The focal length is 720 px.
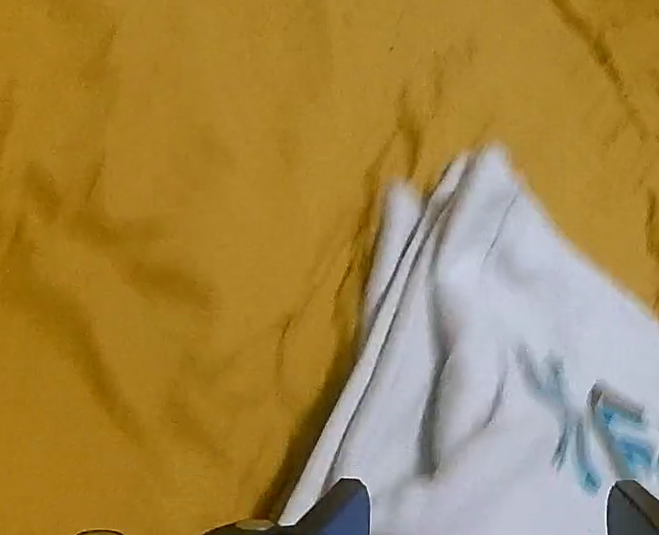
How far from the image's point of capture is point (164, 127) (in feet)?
0.917

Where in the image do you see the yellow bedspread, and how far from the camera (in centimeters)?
(38, 86), 24.0 centimeters

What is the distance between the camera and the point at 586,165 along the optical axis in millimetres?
644

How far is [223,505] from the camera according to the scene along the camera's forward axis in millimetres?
221

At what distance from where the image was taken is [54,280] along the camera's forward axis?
0.212 m

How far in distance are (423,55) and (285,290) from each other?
26.8 centimetres

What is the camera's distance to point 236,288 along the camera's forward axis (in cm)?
27.0

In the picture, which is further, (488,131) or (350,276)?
(488,131)

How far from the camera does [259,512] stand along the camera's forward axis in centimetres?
23.0

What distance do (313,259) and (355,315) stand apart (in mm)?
30

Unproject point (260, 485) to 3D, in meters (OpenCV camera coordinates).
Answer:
(-0.025, 0.073, 0.235)

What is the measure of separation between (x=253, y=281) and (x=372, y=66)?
20.3 centimetres

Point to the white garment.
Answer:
(498,374)

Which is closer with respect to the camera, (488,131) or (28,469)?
(28,469)

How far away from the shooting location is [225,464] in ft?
0.752

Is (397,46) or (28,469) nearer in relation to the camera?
(28,469)

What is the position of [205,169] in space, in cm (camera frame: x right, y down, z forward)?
(-5.1, -3.9, 28.6)

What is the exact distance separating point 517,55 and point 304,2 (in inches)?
12.31

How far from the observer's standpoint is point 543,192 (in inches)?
20.87
